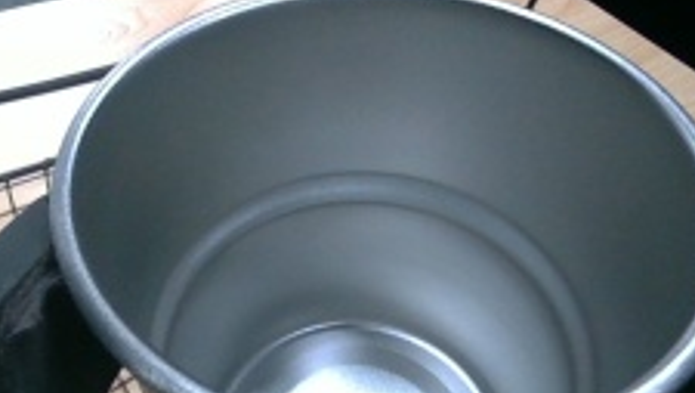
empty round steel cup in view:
YES
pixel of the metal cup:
(396, 289)
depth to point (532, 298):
11.7 cm
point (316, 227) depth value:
12.6 cm
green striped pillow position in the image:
not in frame
